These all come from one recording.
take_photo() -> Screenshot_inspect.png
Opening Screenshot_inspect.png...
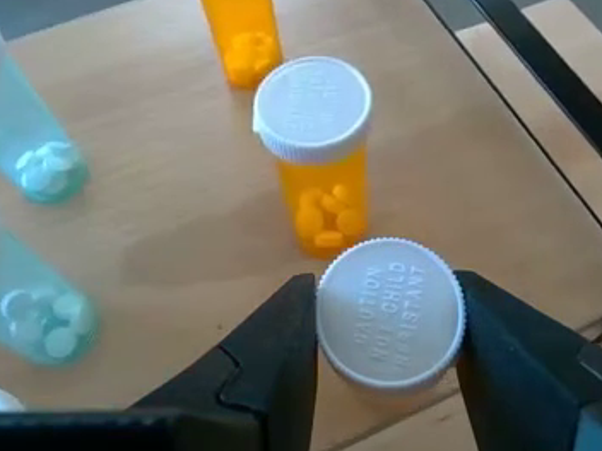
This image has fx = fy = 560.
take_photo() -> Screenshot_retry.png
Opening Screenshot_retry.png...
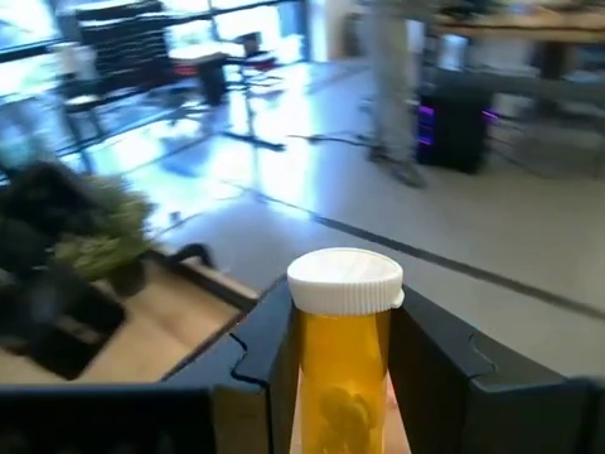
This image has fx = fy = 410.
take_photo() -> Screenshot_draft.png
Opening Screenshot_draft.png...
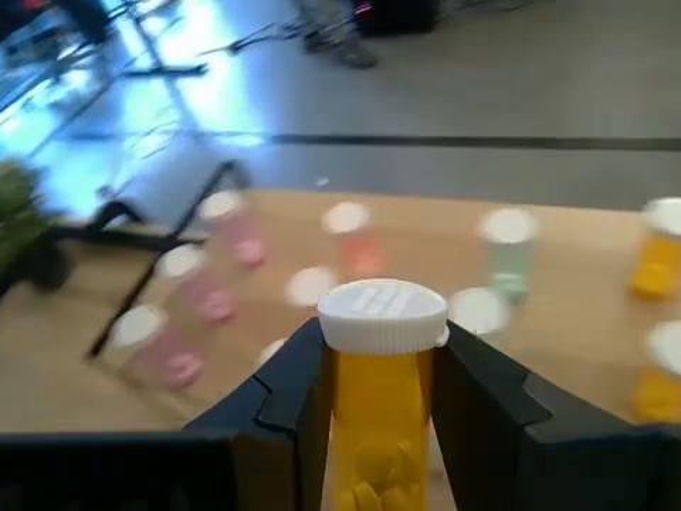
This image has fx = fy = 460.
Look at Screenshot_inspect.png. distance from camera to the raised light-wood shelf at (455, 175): 18.3 centimetres
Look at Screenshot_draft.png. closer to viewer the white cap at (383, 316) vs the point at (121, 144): the white cap at (383, 316)
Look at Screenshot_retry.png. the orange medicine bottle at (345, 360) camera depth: 8.8 centimetres
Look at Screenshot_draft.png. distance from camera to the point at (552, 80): 214.4 centimetres
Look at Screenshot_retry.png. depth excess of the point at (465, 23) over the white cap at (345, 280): 259.9 centimetres
